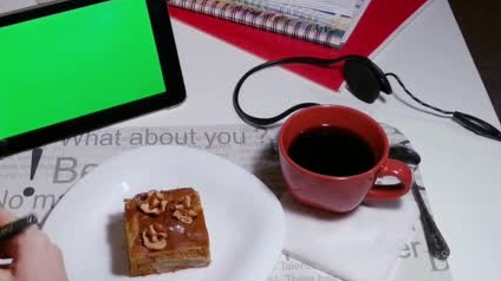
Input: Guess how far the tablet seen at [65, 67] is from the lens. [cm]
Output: Around 83.7cm.
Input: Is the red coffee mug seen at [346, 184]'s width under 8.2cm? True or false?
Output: False.
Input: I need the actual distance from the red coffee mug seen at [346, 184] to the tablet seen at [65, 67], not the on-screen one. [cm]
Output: Around 27.7cm.
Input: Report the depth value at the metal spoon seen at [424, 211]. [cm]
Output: Around 78.9cm.
